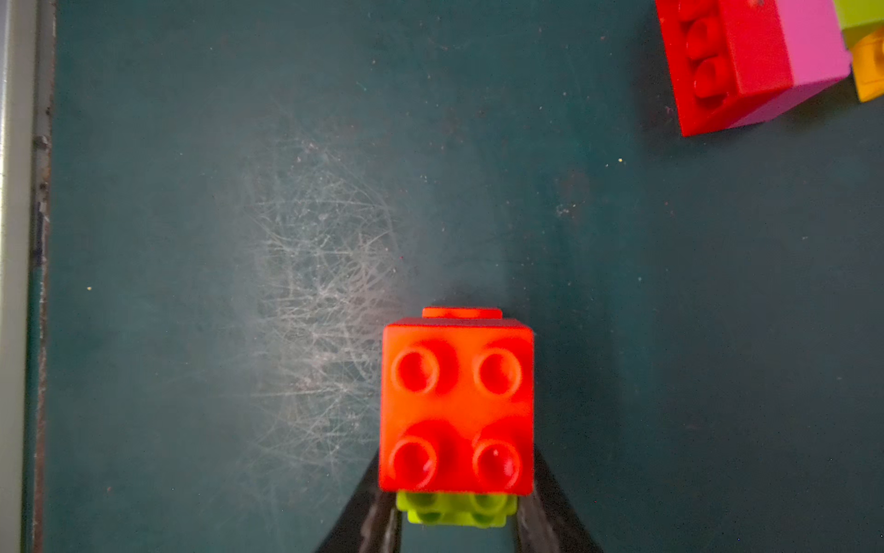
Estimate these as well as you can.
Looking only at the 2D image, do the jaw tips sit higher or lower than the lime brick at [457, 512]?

higher

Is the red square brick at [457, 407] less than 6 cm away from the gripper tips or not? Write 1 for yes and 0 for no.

1

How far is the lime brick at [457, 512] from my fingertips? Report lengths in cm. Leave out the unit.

1.8

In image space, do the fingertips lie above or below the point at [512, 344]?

below

